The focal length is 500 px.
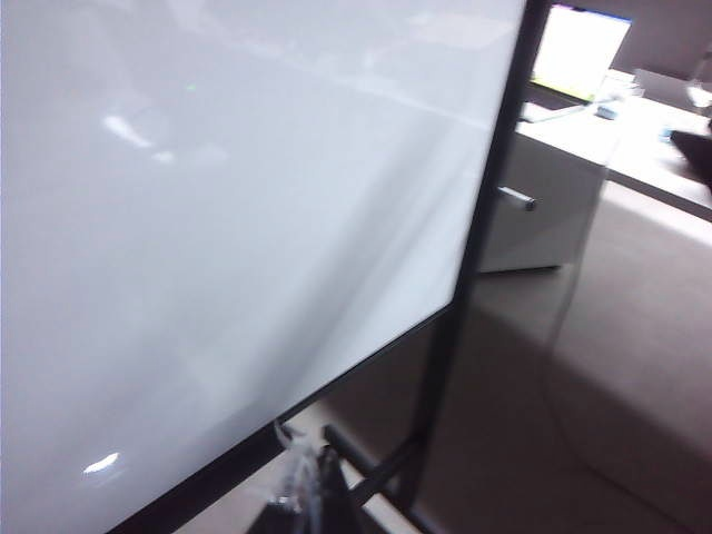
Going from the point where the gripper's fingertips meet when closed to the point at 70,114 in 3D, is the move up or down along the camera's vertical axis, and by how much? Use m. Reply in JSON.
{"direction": "up", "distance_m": 0.120}

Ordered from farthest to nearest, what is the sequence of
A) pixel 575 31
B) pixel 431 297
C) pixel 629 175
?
pixel 575 31, pixel 629 175, pixel 431 297

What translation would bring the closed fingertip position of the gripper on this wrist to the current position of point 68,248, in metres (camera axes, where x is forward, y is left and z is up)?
(0.207, 0.167, 0.050)

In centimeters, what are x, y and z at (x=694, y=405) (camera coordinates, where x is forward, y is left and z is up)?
(152.0, -98.7, -41.2)

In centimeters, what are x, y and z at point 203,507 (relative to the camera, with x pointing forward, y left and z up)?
(47.2, 15.1, -22.3)

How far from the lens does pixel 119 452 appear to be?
407 millimetres

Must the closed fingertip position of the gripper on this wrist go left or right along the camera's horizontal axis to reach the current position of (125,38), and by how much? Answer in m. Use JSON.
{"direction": "left", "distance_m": 0.119}

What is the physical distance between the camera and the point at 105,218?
0.309 metres

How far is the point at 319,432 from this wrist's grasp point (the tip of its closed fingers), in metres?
1.300

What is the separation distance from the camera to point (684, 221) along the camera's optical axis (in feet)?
8.152

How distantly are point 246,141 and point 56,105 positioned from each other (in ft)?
0.395

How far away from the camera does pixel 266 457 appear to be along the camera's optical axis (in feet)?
1.710

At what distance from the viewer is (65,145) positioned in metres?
0.275

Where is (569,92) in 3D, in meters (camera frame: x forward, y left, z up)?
(1.353, -0.542, 0.468)

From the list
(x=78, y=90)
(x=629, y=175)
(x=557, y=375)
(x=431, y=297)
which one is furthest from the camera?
(x=557, y=375)

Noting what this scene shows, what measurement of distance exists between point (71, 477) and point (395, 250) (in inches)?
14.34

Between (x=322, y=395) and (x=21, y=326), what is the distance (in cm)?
35.6

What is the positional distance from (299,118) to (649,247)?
2.286 metres

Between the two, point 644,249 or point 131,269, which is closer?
point 131,269

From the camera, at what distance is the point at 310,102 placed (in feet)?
1.251

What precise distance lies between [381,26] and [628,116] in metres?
1.137

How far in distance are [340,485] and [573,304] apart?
6.421 ft

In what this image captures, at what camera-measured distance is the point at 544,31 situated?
0.549 metres

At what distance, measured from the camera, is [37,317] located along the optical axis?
308mm

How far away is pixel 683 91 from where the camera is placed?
1410 mm

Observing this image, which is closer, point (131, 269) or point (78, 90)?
point (78, 90)

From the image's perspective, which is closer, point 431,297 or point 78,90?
point 78,90
